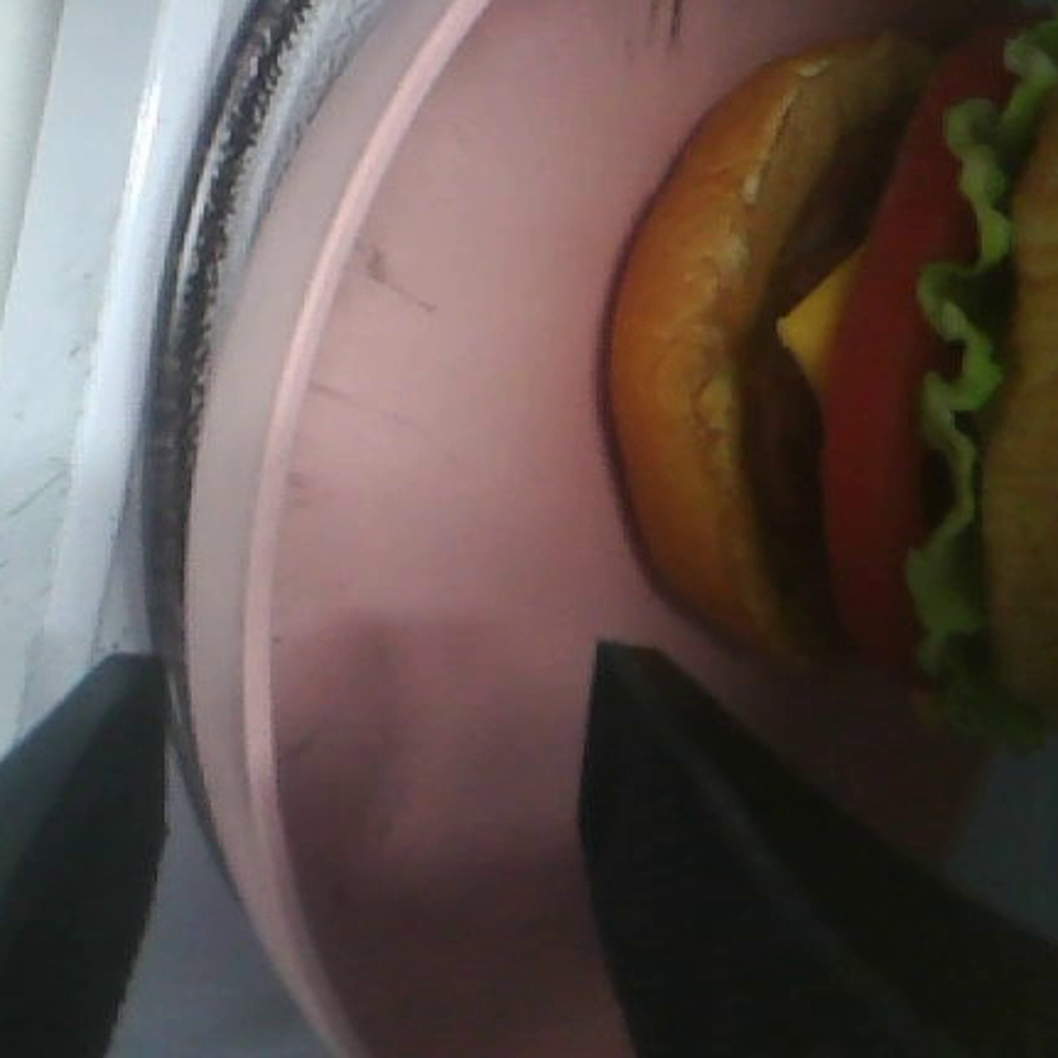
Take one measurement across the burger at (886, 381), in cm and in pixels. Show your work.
Actual size ≈ 10.0 cm
Opposite edges: (886, 35), (886, 668)
Apparent size = 668 - 35 = 633 px
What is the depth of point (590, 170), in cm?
19.5
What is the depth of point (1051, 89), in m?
0.15
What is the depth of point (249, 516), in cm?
12.4
